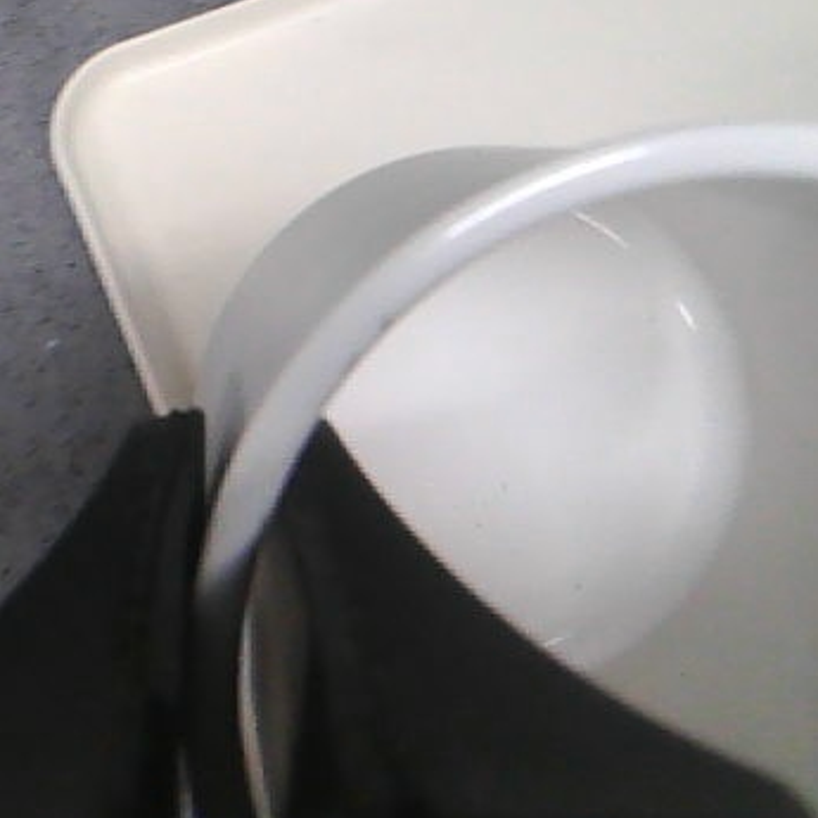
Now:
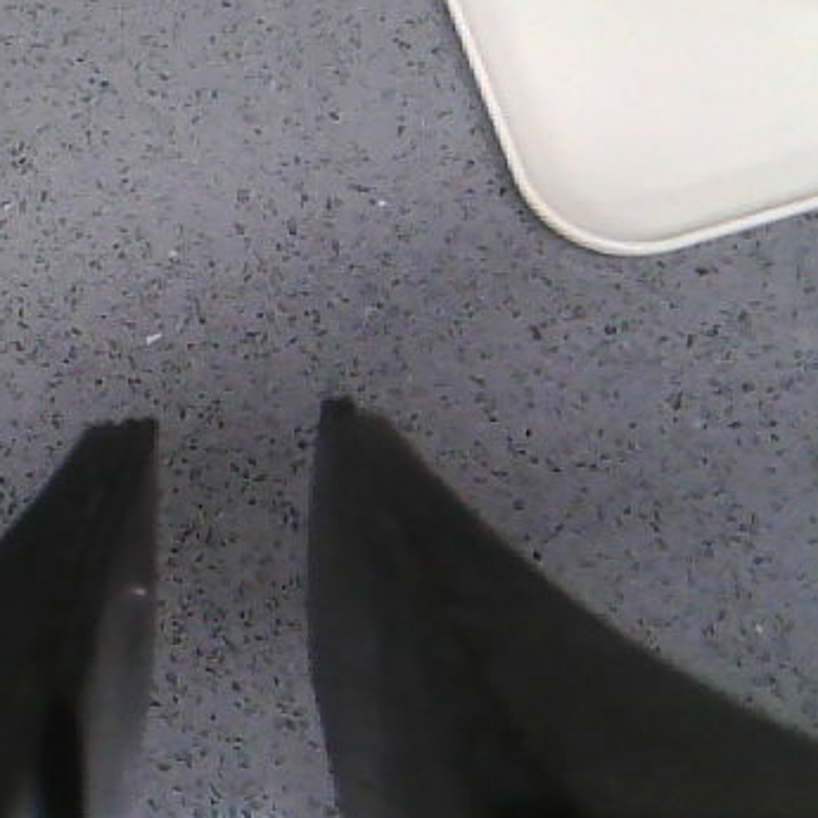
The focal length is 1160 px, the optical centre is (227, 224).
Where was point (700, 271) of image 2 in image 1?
hidden
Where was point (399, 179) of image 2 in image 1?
hidden
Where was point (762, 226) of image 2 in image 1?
hidden
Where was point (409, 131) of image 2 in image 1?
hidden
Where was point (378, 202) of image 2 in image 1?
hidden
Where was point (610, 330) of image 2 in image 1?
hidden
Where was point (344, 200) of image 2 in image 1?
hidden
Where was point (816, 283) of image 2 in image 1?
hidden
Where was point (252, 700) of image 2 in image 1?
out of view
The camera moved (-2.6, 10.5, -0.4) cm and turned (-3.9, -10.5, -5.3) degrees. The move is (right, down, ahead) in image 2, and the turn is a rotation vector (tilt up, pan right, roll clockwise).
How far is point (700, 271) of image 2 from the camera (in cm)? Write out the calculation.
Match in image 1: hidden, so can't triangulate
Estimated depth ≈ 33.4 cm
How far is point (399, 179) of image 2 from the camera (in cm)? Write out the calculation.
Match in image 1: hidden, so can't triangulate
Estimated depth ≈ 35.0 cm
